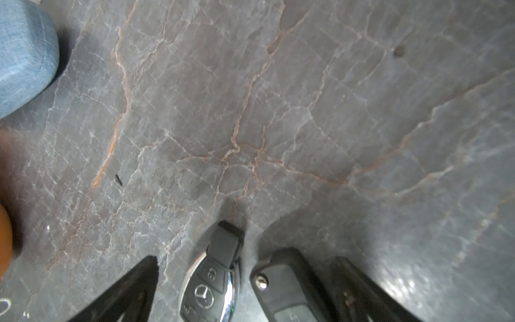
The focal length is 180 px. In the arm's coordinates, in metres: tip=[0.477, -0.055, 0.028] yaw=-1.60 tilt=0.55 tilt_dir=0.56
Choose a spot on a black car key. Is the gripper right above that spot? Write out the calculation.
Black car key: pixel (208, 294)
Spot straight below the gripper: (256, 250)
Error right in the image ≈ -0.024 m
Error up in the image ≈ -0.022 m
Image right, in the arm's axes = (cos(yaw), sin(yaw)) = (cos(-1.60), sin(-1.60)) = (-0.029, -1.000)
Image up, in the arm's axes = (-sin(yaw), cos(yaw)) = (1.000, -0.029)
Move = error right × image right + error up × image up = -0.024 × (-0.029, -1.000) + (-0.022) × (1.000, -0.029) = (-0.021, 0.025) m
Goal = tip + move = (0.477, -0.055) + (-0.021, 0.025) = (0.456, -0.030) m
Length of the move = √((-0.021)² + 0.025²) = 0.033 m
Lined up (within 0.02 m)? 0.033 ≥ 0.02, so no
